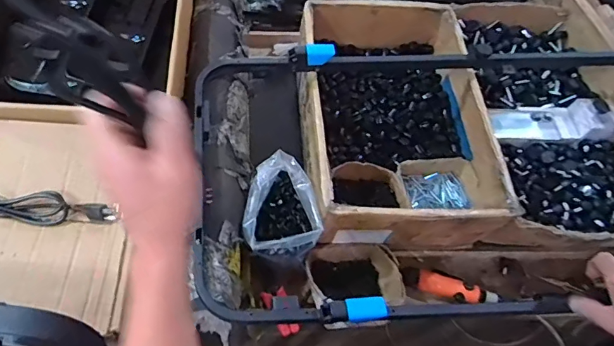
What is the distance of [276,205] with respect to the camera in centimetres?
89.1

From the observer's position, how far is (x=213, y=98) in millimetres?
839

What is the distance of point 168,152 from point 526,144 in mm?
918

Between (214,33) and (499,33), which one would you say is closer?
(214,33)

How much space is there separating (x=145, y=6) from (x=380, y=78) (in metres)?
0.59

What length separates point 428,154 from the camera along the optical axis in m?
1.05

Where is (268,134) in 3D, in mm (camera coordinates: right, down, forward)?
(-90, -88, 1031)

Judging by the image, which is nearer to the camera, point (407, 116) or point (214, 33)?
point (214, 33)

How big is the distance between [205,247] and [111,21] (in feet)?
1.93

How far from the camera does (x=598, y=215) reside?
3.241 feet

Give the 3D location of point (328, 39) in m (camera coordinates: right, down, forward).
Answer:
(0.051, -0.336, 1.147)

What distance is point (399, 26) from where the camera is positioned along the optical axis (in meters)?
1.12

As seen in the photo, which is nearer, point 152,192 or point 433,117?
point 152,192

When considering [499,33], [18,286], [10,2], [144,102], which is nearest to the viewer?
[144,102]

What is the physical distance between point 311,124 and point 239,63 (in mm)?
186

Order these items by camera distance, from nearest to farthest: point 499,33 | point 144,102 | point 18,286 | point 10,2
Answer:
point 144,102 → point 18,286 → point 10,2 → point 499,33

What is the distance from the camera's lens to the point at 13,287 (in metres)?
0.61

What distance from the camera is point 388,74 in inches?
45.07

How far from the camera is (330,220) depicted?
2.704 feet

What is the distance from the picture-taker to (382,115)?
3.601ft

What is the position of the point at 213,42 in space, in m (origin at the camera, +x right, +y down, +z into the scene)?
(-0.200, -0.279, 0.936)

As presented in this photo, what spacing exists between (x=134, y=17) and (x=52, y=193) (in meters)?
0.50

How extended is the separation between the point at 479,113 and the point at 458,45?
190 millimetres
